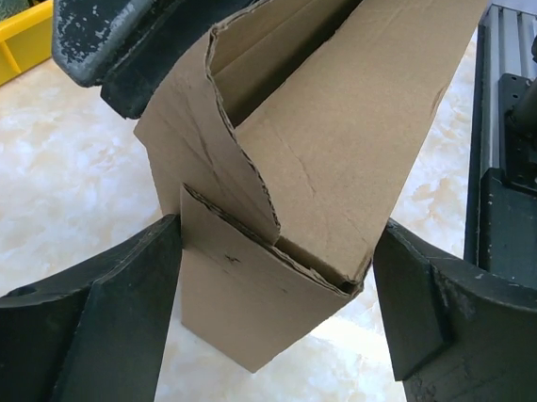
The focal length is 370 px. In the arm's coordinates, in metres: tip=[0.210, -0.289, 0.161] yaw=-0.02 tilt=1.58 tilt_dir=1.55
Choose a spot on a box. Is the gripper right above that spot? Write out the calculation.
Box: at (282, 134)
Spot straight below the gripper: (275, 223)
Gap right in the image ≈ 0.000 m
Gap up in the image ≈ 0.014 m
Image right, in the arm's axes = (cos(yaw), sin(yaw)) = (cos(-0.02), sin(-0.02)) = (1.000, -0.020)
Image up, in the arm's axes = (-sin(yaw), cos(yaw)) = (0.020, 1.000)
Move = gap right * image right + gap up * image up = 0.000 * (1.000, -0.020) + 0.014 * (0.020, 1.000) = (0.000, 0.014) m
Goal = tip + move = (0.210, -0.289) + (0.000, 0.014) = (0.210, -0.275) m
Distance to move = sqrt(0.000^2 + 0.014^2) = 0.014 m
Lined up (within 0.02 m)? 0.014 < 0.02, so yes
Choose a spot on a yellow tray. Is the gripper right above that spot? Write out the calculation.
Yellow tray: at (11, 46)
Spot straight below the gripper: (275, 223)
Gap right in the image ≈ -0.270 m
Gap up in the image ≈ 0.261 m
Image right, in the arm's axes = (cos(yaw), sin(yaw)) = (cos(-0.02), sin(-0.02)) = (1.000, -0.020)
Image up, in the arm's axes = (-sin(yaw), cos(yaw)) = (0.020, 1.000)
Move = gap right * image right + gap up * image up = -0.270 * (1.000, -0.020) + 0.261 * (0.020, 1.000) = (-0.265, 0.266) m
Goal = tip + move = (0.210, -0.289) + (-0.265, 0.266) = (-0.055, -0.023) m
Distance to move = sqrt((-0.265)^2 + 0.266^2) = 0.375 m
Lined up (within 0.02 m)? 0.375 >= 0.02, so no
